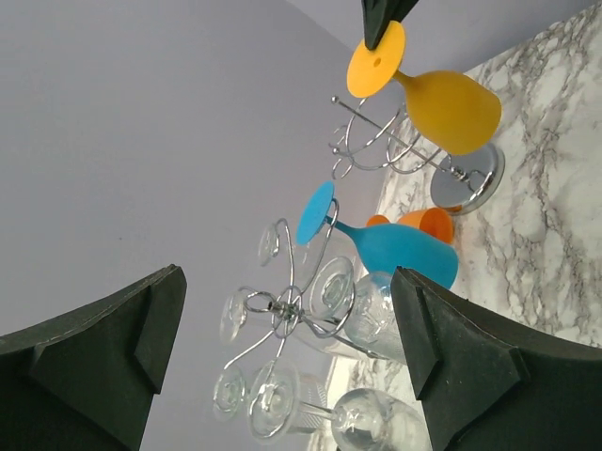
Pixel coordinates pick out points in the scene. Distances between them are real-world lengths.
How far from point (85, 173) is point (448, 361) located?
671mm

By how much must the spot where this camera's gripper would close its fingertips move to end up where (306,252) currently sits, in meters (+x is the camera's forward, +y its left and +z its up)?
(0.317, -0.009, -0.009)

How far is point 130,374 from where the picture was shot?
0.107 m

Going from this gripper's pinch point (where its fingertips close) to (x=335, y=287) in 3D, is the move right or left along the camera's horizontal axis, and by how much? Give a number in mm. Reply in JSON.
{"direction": "right", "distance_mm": 32}

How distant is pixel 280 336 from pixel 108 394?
302mm

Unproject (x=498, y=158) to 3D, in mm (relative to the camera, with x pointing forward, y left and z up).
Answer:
(636, -337, 125)

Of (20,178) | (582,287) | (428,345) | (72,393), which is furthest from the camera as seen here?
(20,178)

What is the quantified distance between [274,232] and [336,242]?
94 mm

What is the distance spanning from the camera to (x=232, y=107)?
0.753m

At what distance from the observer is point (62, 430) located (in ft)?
0.254

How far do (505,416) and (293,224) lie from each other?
29.08 inches

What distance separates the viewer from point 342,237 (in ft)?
1.389

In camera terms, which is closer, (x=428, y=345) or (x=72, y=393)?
(x=72, y=393)

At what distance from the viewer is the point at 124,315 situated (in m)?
0.103

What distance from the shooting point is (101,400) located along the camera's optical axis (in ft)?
0.300

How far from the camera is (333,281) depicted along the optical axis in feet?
1.023

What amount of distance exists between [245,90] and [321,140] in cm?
20.3

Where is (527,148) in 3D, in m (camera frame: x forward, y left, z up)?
(0.605, -0.370, 0.135)

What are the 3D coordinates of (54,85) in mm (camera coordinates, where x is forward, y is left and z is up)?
(600, 412, 238)

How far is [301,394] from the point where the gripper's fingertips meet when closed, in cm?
20.0

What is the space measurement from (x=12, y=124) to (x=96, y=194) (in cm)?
15.6

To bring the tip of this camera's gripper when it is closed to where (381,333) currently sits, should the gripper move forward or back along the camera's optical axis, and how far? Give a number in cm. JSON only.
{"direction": "forward", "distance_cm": 14.9}

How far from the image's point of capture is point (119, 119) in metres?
0.647

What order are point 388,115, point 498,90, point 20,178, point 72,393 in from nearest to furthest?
point 72,393 < point 20,178 < point 498,90 < point 388,115

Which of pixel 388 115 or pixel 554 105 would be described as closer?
pixel 554 105

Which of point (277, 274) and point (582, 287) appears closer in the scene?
point (582, 287)

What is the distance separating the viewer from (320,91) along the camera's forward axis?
862mm
